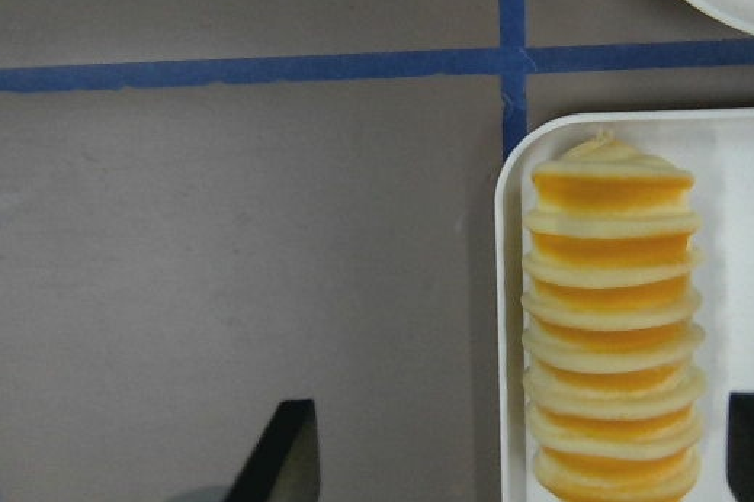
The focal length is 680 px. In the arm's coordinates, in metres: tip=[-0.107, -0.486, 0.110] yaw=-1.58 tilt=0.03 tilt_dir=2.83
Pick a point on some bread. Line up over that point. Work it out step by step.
Bread: pixel (613, 328)
Going straight down, the gripper lands at: (500, 278)
Error right in the picture ≈ 0.037 m
Error up in the picture ≈ -0.010 m
Picture right, in the arm's axes = (cos(yaw), sin(yaw)) = (cos(-1.58), sin(-1.58)) = (-0.009, -1.000)
Picture up, in the arm's axes = (-sin(yaw), cos(yaw)) = (1.000, -0.009)
Move = error right × picture right + error up × picture up = 0.037 × (-0.009, -1.000) + (-0.010) × (1.000, -0.009) = (-0.010, -0.037) m
Target = tip + move = (-0.107, -0.486) + (-0.010, -0.037) = (-0.117, -0.523) m
Length of the move = √((-0.010)² + (-0.037)²) = 0.038 m
Lined up to begin with (within 0.02 m)? 0.038 ≥ 0.02, so no
